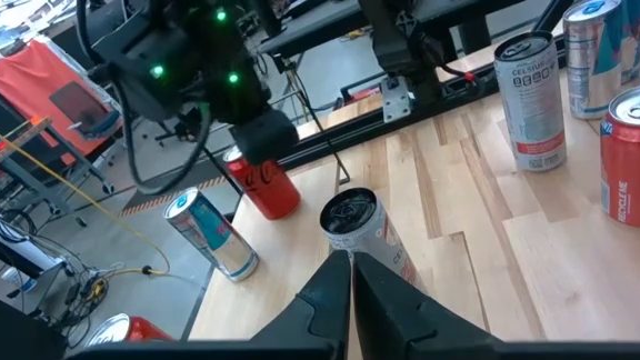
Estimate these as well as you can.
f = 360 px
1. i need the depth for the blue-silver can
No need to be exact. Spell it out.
eighteen inches
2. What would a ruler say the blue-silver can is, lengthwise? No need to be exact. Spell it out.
six inches
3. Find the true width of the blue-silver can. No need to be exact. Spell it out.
two inches
